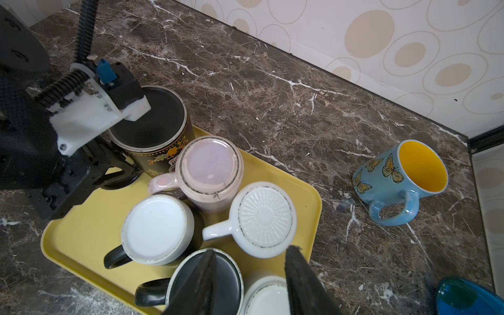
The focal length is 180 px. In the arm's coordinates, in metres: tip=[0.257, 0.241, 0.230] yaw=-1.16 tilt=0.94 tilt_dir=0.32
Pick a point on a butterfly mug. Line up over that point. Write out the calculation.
Butterfly mug: pixel (393, 175)
Where the gripper would land: (233, 252)
Offset right in the picture ~ 0.246 m
Offset up in the picture ~ 0.102 m
Picture right, in the arm's axes = (cos(yaw), sin(yaw)) = (cos(-1.16), sin(-1.16)) = (0.399, -0.917)
Picture up, in the arm's axes = (-sin(yaw), cos(yaw)) = (0.917, 0.399)
Move = offset right * picture right + offset up * picture up = 0.246 * (0.399, -0.917) + 0.102 * (0.917, 0.399) = (0.192, -0.185) m
New position = tip + move = (0.257, 0.241) + (0.192, -0.185) = (0.449, 0.056) m
Distance to move = sqrt(0.192**2 + (-0.185)**2) = 0.267 m
Lined up before moving (within 0.02 m)? 0.267 >= 0.02, so no
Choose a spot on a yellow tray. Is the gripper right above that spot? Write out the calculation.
Yellow tray: pixel (90, 232)
Where the gripper would land: (233, 252)
Offset right in the picture ~ -0.218 m
Offset up in the picture ~ 0.027 m
Picture right, in the arm's axes = (cos(yaw), sin(yaw)) = (cos(-1.16), sin(-1.16)) = (0.399, -0.917)
Picture up, in the arm's axes = (-sin(yaw), cos(yaw)) = (0.917, 0.399)
Move = offset right * picture right + offset up * picture up = -0.218 * (0.399, -0.917) + 0.027 * (0.917, 0.399) = (-0.062, 0.211) m
New position = tip + move = (0.257, 0.241) + (-0.062, 0.211) = (0.195, 0.452) m
Distance to move = sqrt((-0.062)**2 + 0.211**2) = 0.220 m
Lined up (within 0.02 m)? 0.220 >= 0.02, so no
